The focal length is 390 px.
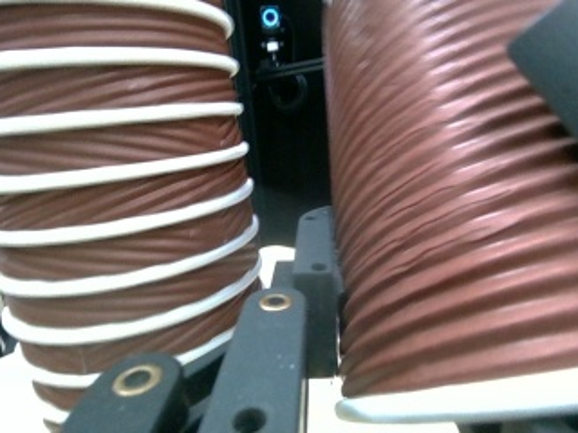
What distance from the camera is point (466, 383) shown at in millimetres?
55

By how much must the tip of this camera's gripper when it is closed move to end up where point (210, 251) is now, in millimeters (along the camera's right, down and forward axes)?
(-43, 3, 12)

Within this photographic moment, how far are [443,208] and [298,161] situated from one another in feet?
3.334

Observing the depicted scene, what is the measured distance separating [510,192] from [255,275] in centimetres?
9.6

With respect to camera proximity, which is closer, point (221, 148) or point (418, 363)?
point (418, 363)

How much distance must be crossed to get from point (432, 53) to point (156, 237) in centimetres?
8.7

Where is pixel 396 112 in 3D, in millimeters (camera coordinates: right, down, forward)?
(21, -21, 76)

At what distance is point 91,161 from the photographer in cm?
10.9

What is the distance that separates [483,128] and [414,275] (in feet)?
0.091

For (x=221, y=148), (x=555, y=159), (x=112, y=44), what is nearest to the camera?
(x=555, y=159)

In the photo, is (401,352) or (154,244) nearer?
(401,352)

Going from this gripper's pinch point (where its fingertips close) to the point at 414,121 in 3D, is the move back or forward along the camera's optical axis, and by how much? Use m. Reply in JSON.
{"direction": "back", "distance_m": 0.039}

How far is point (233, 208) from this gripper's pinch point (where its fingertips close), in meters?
0.045

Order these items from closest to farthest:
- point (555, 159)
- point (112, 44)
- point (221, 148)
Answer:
1. point (555, 159)
2. point (112, 44)
3. point (221, 148)

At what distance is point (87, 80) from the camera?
10.7 centimetres

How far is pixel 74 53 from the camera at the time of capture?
4.07 inches

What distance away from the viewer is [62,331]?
116 mm

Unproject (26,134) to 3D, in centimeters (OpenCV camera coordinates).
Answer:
(-6.8, -2.1, 10.7)

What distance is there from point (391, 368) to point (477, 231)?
0.027 metres

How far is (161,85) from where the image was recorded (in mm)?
115

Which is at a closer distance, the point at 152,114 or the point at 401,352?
the point at 401,352

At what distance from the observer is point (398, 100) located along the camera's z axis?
0.077 meters

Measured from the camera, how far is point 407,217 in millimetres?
70

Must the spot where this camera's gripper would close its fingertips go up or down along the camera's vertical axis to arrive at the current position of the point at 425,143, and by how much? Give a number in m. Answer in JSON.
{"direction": "up", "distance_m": 0.021}

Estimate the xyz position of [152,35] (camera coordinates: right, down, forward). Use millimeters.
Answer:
(-38, -51, 112)

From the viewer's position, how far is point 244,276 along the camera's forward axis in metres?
0.138

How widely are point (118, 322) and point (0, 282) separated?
0.036m
